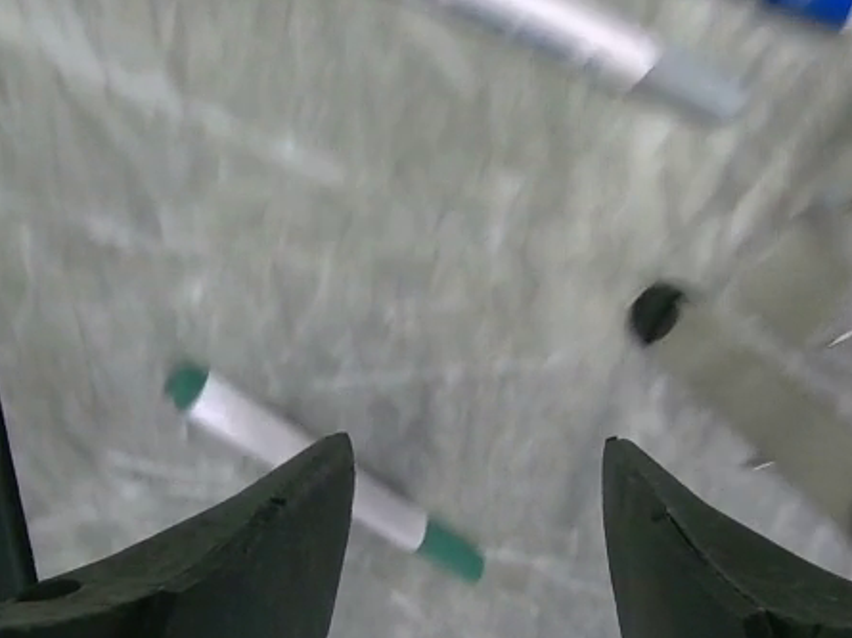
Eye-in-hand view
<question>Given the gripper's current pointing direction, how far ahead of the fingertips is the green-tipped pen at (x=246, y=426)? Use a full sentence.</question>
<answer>The forward distance from the fingertips along the gripper's pointing direction to the green-tipped pen at (x=246, y=426) is 1.5 in.</answer>
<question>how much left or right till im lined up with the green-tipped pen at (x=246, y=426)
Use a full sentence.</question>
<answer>Relative to the jaws, the side-to-side position of the green-tipped pen at (x=246, y=426) is 2.6 in to the left.</answer>
